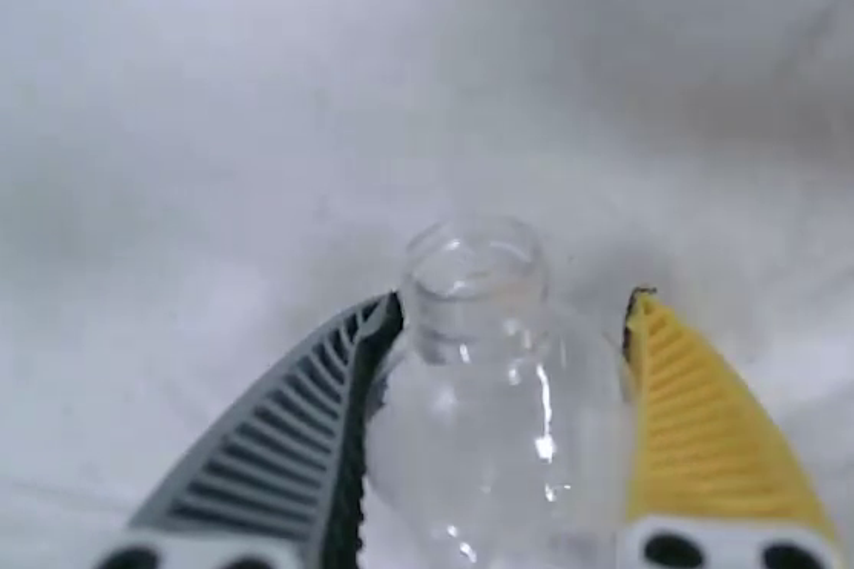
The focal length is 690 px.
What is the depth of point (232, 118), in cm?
13.4
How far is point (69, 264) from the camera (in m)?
0.15
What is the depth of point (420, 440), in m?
0.13
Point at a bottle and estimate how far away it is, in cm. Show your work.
Position in the image: (500, 414)
Endpoints: (370, 396), (632, 396)
Apparent size = 632 - 370 = 262 px
Actual size ~ 5.0 cm
Distance = focal length * actual size / apparent size = 690 * 5.0 / 262 = 13.2 cm
